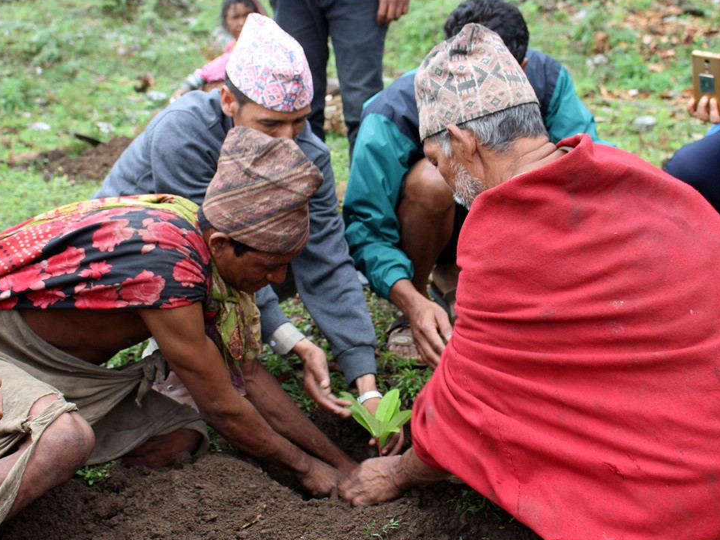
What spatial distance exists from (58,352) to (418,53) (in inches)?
249

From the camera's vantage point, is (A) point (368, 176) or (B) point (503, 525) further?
(A) point (368, 176)

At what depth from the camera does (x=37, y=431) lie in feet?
7.41

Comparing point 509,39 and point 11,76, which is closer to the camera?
point 509,39

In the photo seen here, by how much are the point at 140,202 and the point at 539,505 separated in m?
1.59

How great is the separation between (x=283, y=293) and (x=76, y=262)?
4.88 feet

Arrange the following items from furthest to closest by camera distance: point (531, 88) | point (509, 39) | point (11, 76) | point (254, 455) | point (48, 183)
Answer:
point (11, 76) > point (48, 183) > point (509, 39) > point (254, 455) > point (531, 88)

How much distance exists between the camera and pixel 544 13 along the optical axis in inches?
355

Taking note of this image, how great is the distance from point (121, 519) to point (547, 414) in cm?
140

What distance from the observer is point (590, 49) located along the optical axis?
26.1 feet

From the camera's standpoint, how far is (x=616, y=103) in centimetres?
687

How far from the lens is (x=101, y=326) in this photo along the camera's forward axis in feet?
8.52

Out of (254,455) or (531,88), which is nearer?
(531,88)

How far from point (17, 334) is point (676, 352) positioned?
198cm

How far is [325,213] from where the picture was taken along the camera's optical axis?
333 centimetres

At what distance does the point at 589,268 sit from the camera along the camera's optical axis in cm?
200

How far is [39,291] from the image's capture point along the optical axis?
2477 mm

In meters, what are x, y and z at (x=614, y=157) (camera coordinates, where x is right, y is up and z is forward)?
(0.68, 0.30, 2.09)

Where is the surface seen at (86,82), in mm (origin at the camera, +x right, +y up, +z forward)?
(-2499, 1712, 7320)

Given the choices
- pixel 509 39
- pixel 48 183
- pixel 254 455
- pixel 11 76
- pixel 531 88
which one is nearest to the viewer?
pixel 531 88

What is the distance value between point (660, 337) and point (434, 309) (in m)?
1.38

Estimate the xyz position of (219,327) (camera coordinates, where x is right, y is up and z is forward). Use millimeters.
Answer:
(-486, -198, 2757)

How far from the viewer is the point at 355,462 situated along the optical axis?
3.11 m
